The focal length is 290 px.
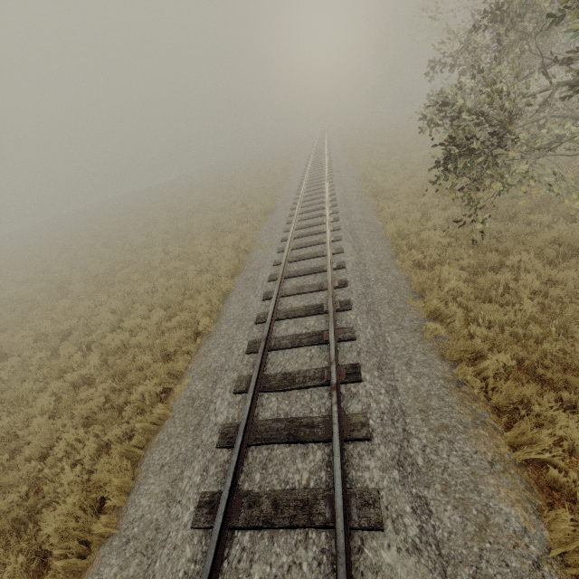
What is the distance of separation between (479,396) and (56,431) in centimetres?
898

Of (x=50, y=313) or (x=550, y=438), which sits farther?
(x=50, y=313)

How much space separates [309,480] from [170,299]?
9.09 m

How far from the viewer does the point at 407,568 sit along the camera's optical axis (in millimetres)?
3055

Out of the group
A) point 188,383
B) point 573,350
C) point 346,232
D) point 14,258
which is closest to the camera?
point 573,350

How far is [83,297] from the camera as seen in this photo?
44.3ft

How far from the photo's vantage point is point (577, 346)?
16.2ft

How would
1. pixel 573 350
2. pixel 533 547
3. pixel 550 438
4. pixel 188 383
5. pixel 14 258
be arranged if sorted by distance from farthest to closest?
pixel 14 258
pixel 188 383
pixel 573 350
pixel 550 438
pixel 533 547

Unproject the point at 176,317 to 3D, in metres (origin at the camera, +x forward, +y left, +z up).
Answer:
(8.98, 3.49, -0.88)

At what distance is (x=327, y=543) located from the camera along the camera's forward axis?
3.39 m

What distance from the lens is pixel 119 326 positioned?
10.9 metres

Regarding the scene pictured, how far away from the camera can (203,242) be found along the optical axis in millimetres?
16094

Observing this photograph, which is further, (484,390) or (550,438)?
(484,390)

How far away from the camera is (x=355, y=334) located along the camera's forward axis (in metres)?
6.18

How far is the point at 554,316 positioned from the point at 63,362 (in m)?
12.3

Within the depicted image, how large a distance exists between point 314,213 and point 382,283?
288 inches

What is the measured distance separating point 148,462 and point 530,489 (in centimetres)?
577

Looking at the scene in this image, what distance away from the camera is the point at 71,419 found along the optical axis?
23.3ft

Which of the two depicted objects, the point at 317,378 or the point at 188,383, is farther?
the point at 188,383

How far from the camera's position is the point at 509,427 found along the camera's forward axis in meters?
4.55

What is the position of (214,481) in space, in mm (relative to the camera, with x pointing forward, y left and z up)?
(4344, 1120, -2885)

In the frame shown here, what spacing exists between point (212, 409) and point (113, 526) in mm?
2110

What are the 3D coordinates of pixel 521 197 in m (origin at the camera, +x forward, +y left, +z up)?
(10.70, -8.57, 3.39)
